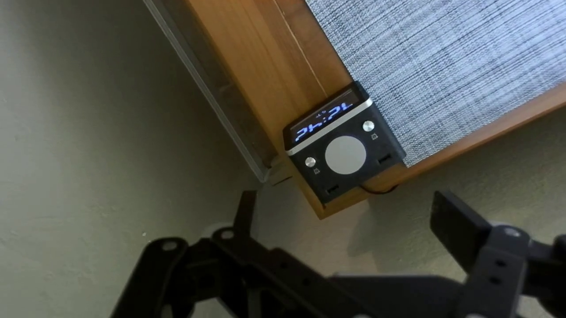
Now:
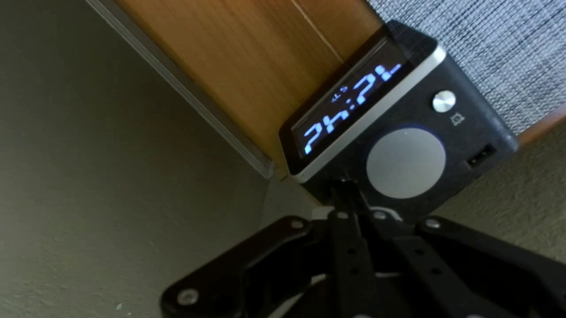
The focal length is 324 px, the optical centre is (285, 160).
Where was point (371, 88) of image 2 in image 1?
[336, 113]
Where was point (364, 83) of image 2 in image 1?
[334, 110]
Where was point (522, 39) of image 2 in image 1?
[428, 105]
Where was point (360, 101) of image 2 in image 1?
[329, 119]
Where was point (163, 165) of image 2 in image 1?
[187, 149]
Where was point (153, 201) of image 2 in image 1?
[176, 172]
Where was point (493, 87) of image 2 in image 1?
[410, 129]
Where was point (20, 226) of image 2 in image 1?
[95, 162]
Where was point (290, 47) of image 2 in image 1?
[299, 83]
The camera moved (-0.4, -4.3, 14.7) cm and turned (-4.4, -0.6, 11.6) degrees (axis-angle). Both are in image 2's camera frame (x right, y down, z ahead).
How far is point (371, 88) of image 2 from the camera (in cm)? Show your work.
Match in image 1: (336, 113)
Lens distortion: small
Without the rotation = (336, 113) rotated by (4.4, 0.6, -11.6) degrees = (327, 77)
Parallax in x = 327 − 371 = -44 px
Pixels from centre = 327 − 285 = 42 px
Depth = (focal length × move right − pixels from centre × move ahead) / parallax = (324 × (-0.4) − 42 × 14.7) / (-44) = (-129.6 − 617.4) / (-44) = -747 / (-44) = 17.0 cm
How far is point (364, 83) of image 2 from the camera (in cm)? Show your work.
Match in image 1: (334, 110)
Lens distortion: small
Without the rotation = (334, 110) rotated by (4.4, 0.6, -11.6) degrees = (324, 75)
Parallax in x = 324 − 364 = -40 px
Pixels from centre = 324 − 285 = 39 px
Depth = (focal length × move right − pixels from centre × move ahead) / parallax = (324 × (-0.4) − 39 × 14.7) / (-40) = (-129.6 − 573.3) / (-40) = -702.9 / (-40) = 17.6 cm
